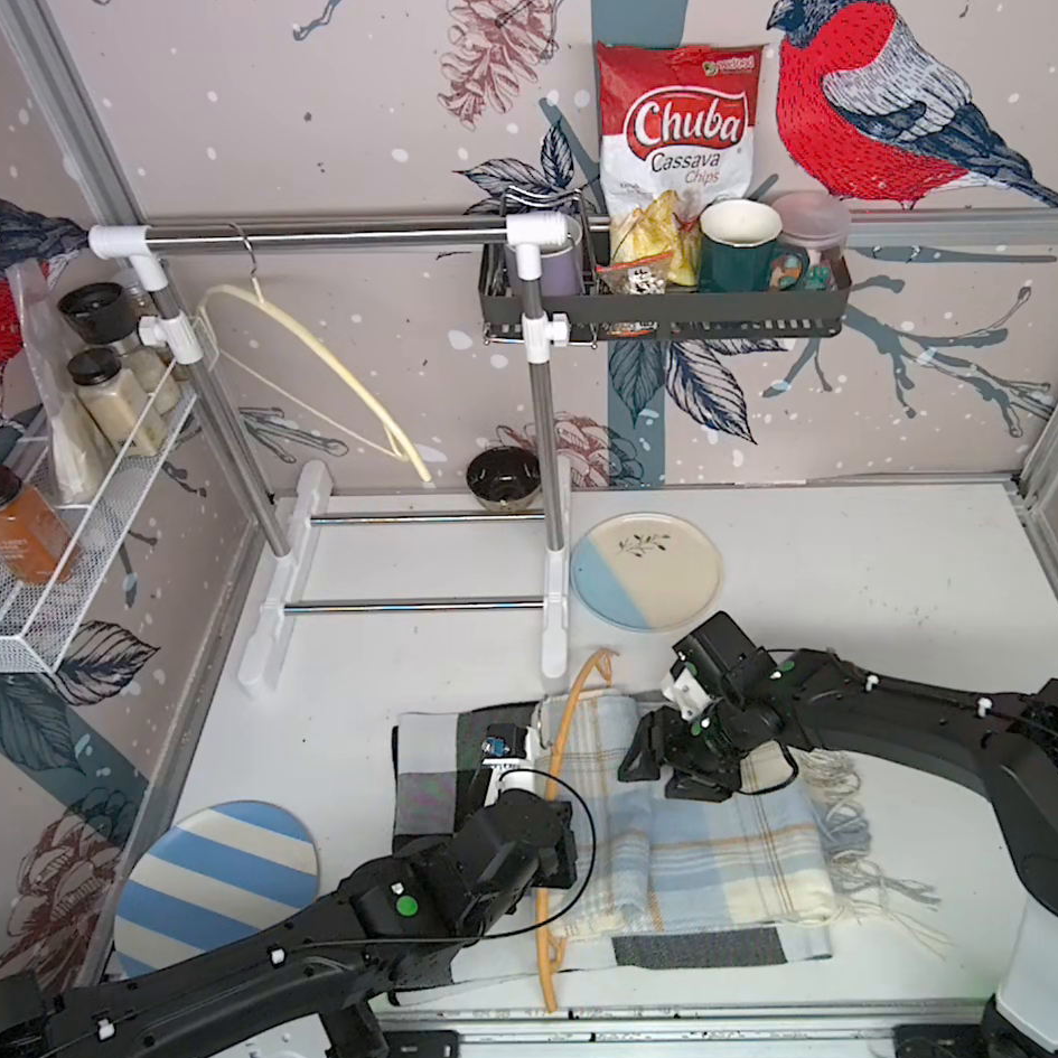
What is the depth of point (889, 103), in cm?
88.3
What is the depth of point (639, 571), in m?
1.137
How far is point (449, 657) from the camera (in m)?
1.052
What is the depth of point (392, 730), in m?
0.973
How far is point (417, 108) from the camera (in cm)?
87.7
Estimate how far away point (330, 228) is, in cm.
74.6
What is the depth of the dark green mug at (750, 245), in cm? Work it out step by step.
Actual size ≈ 10.9 cm
Opposite edges: (698, 245), (801, 245)
Size in the image = 801 − 698 = 103 px
Focal length ≈ 810 px
Distance = focal length × actual size ÷ size in the image = 810 × 10.9 ÷ 103 = 85.7 cm
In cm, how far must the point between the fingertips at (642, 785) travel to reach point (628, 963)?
17.4
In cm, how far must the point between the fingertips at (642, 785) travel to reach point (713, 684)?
18.6
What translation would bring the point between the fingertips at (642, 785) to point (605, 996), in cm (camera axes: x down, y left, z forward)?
18.2, 4.0, -8.8
